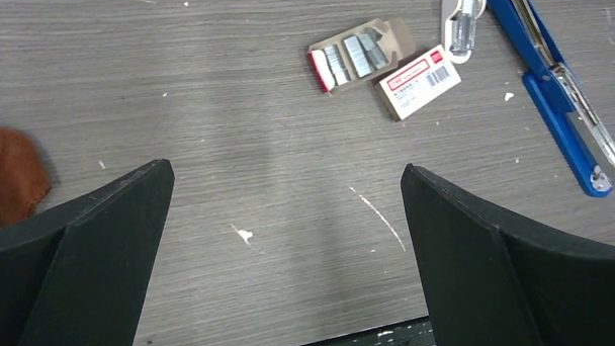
Given the gripper's current pointing direction, how far ahead of the fingertips is the blue stapler at pixel (585, 142)? Answer in cm. Just the number. 14.7
which way to nudge the arm for the blue stapler at pixel (585, 142), left or right right
